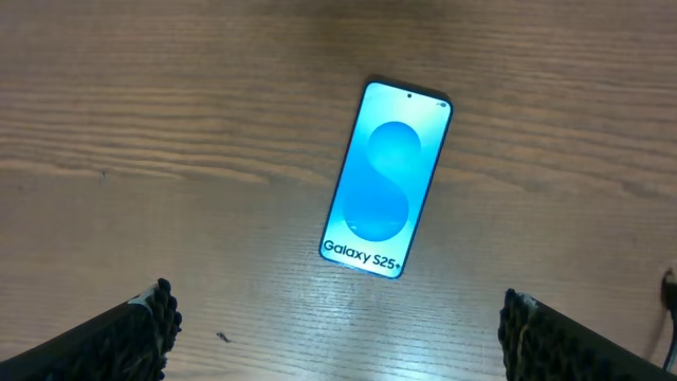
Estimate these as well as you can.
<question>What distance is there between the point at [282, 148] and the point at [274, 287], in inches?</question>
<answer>4.9 in</answer>
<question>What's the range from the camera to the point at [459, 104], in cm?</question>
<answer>28.7 cm</answer>
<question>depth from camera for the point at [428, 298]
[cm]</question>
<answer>30.4 cm</answer>
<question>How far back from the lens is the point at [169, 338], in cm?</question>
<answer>9.6 cm</answer>
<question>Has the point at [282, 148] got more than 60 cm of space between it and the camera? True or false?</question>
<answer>false</answer>
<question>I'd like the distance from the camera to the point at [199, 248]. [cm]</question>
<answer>31.4 cm</answer>
